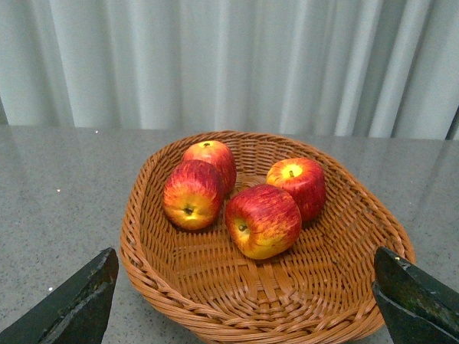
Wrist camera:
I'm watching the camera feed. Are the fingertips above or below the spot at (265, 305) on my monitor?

In the frame, the fingertips are above the spot at (265, 305).

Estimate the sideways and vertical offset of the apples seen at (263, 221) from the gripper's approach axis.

To center the apples seen at (263, 221) on the tool axis, the gripper moves 3.5 cm to the right and 8.7 cm down.

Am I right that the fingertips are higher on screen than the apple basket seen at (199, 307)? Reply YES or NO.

YES.

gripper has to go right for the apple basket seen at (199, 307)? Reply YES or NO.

NO

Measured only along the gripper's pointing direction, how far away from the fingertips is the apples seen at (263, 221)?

About 13.7 cm.

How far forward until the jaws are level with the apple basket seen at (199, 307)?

I'd say 4.5 cm.

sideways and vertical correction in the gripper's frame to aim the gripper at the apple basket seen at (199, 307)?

Move the gripper 1.7 cm to the left and 8.4 cm down.

